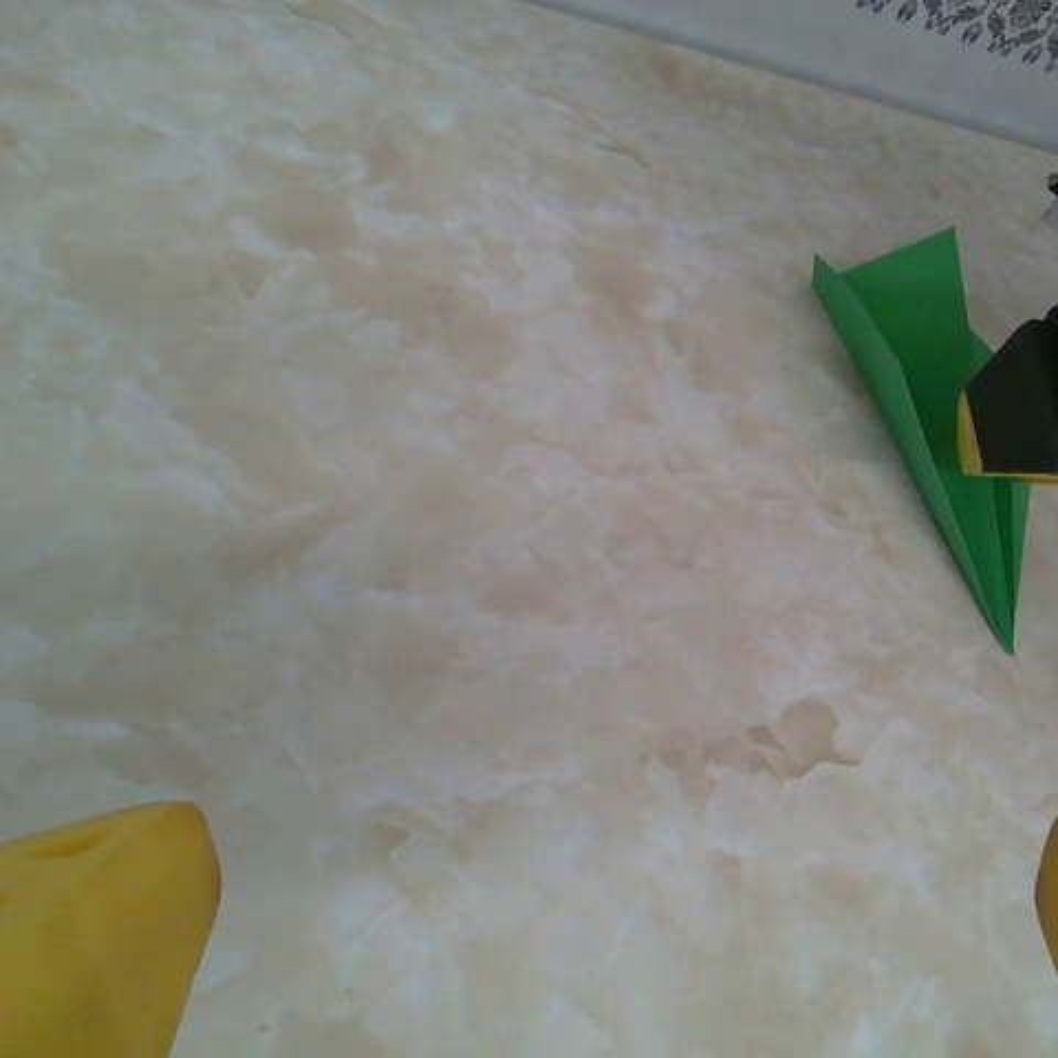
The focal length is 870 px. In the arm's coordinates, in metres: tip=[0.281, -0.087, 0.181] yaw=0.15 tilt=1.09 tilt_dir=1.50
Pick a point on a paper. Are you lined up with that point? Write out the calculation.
Paper: pixel (895, 309)
Spot straight below the gripper: (372, 1001)
Gap right in the image ≈ 0.194 m
Gap up in the image ≈ 0.305 m
Image right, in the arm's axes = (cos(yaw), sin(yaw)) = (cos(0.15), sin(0.15)) = (0.989, 0.149)
Image up, in the arm's axes = (-sin(yaw), cos(yaw)) = (-0.149, 0.989)
Move = gap right × image right + gap up × image up = 0.194 × (0.989, 0.149) + 0.305 × (-0.149, 0.989) = (0.146, 0.331) m
Target = tip + move = (0.281, -0.087) + (0.146, 0.331) = (0.427, 0.244) m
Distance to move = √(0.146² + 0.331²) = 0.362 m
Lined up (within 0.02 m)? 0.362 ≥ 0.02, so no
